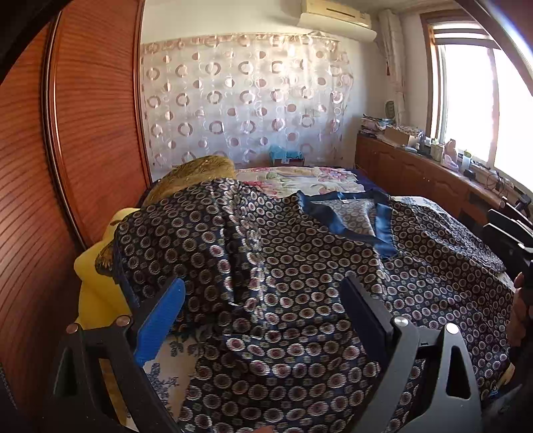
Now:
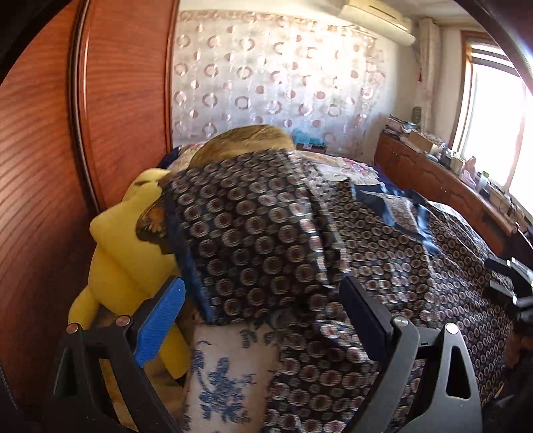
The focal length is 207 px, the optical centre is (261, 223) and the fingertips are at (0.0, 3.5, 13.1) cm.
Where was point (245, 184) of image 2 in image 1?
[169, 221]
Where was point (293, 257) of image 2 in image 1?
[203, 280]
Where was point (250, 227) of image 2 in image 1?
[167, 257]
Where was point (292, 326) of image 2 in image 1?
[208, 339]
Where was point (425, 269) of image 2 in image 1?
[372, 275]
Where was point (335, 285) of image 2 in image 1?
[242, 303]
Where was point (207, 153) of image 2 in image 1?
[158, 192]
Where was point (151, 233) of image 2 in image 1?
[104, 268]
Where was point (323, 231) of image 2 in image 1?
[234, 254]
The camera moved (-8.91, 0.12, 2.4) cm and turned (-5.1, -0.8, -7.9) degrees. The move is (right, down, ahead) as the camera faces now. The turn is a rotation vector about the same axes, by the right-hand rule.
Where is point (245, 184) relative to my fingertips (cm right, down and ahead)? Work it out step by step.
Match in image 1: (169, 221)
Lens distortion: too large to triangulate
Depth by eye ~ 20.6 cm
Right of the camera = (x - centre x) * depth / focal length = (245 - 261) * 20.6 / 207 = -1.6 cm
Down from the camera = (y - centre y) * depth / focal length = (184 - 223) * 20.6 / 207 = -3.9 cm
Offset = (right, down, depth) - fingertips = (-1.6, -3.9, 20.6) - (0.0, 3.5, 13.1) = (-1.6, -7.4, 7.5) cm
Would the fingertips close on that exact spot? no
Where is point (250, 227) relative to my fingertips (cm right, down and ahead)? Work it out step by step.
Match in image 1: (167, 257)
Lens distortion: too large to triangulate
Depth by eye ~ 17.9 cm
Right of the camera = (x - centre x) * depth / focal length = (250 - 261) * 17.9 / 207 = -1.0 cm
Down from the camera = (y - centre y) * depth / focal length = (227 - 223) * 17.9 / 207 = 0.3 cm
Offset = (right, down, depth) - fingertips = (-1.0, 0.3, 17.9) - (0.0, 3.5, 13.1) = (-1.0, -3.2, 4.8) cm
Would the fingertips close on that exact spot? no
